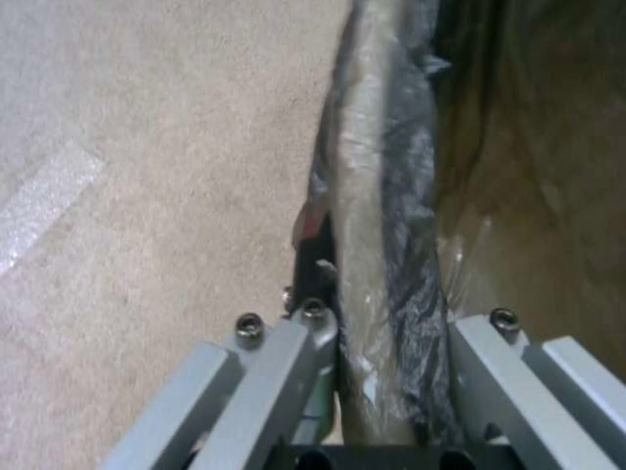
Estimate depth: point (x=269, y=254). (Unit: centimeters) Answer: 31.4 cm.
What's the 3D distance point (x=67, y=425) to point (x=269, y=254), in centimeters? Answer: 19.2 cm.
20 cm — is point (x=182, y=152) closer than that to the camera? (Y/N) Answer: N.
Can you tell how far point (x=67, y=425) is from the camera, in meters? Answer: 0.249 m.
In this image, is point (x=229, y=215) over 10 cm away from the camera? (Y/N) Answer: Y.
